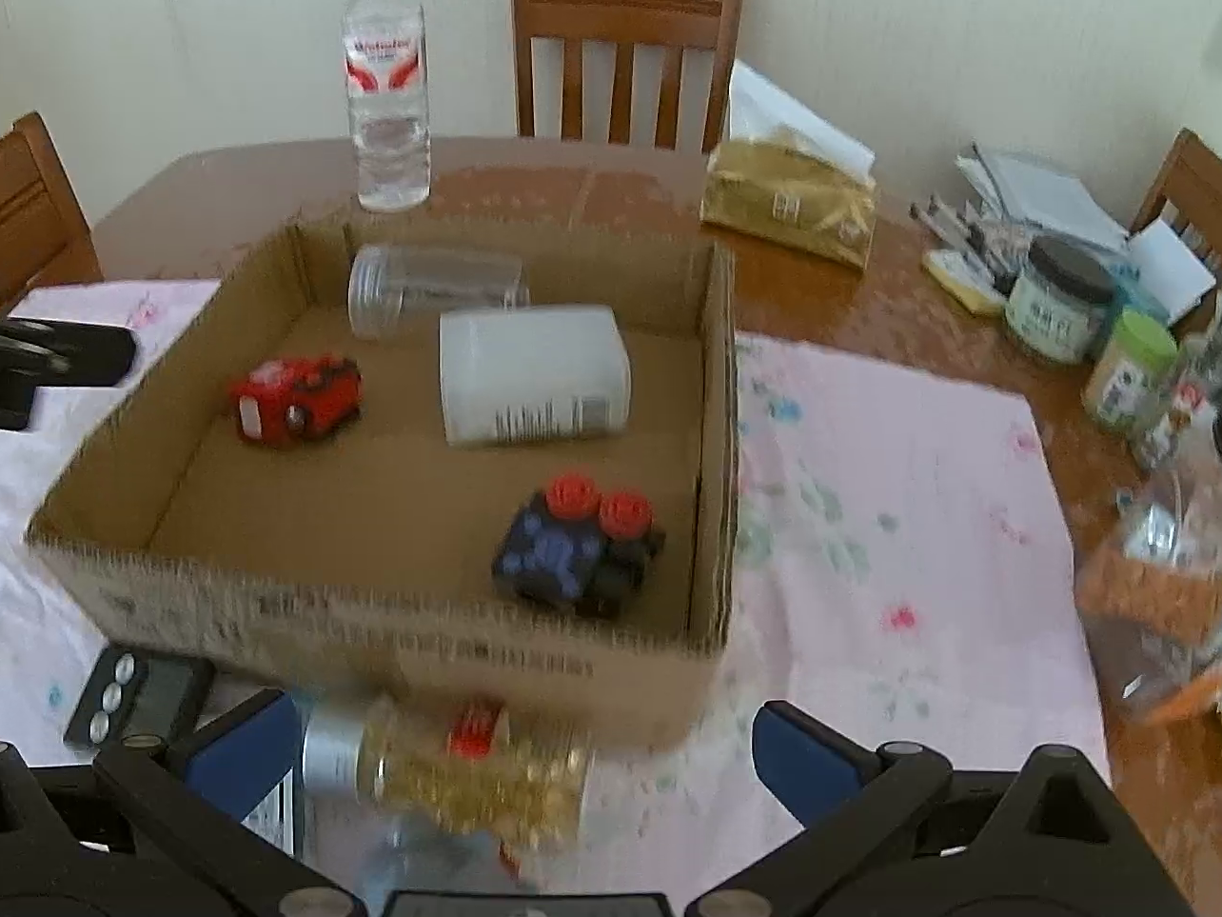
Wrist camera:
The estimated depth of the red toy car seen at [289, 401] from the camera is 0.31 metres.
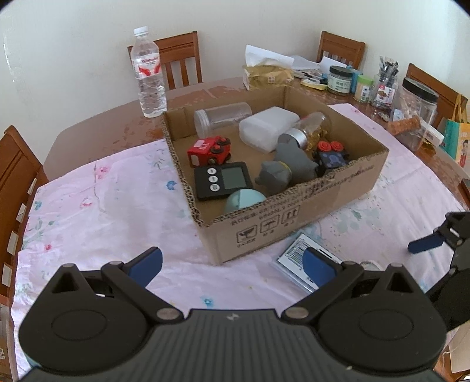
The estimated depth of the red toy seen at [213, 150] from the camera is 0.29 metres.
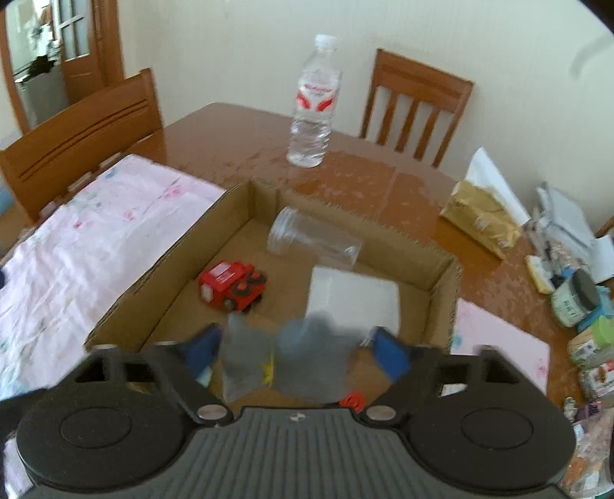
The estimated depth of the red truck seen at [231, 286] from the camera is 0.25 metres.
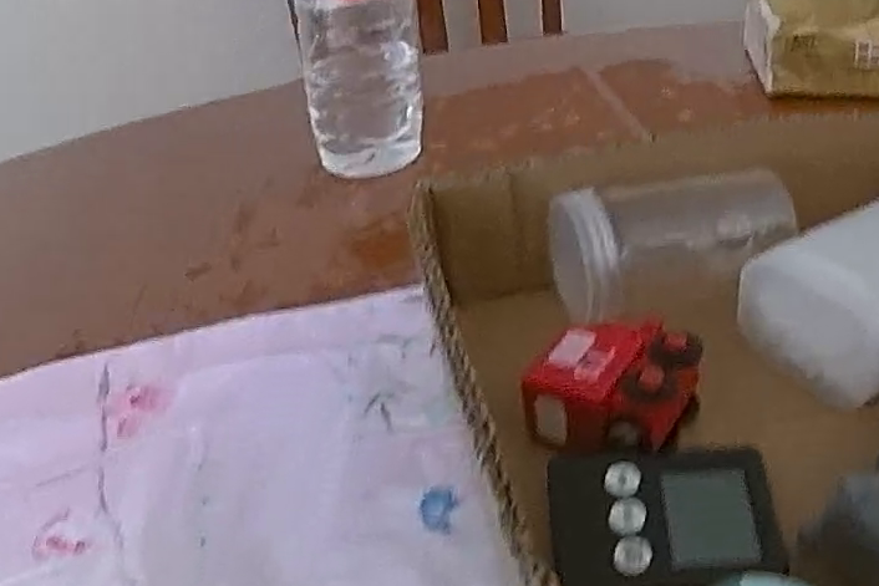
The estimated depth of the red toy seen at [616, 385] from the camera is 0.30 metres.
